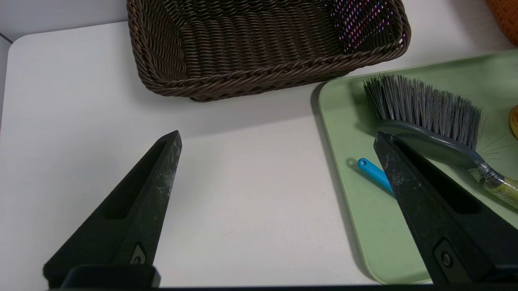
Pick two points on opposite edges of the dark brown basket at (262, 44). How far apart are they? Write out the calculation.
Real size ~ 29.0 cm
Edges: (132, 51), (406, 51)
Size in the image = 406 - 132 = 274 px
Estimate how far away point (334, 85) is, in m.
0.369
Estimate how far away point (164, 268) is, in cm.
30.1
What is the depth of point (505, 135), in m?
0.355
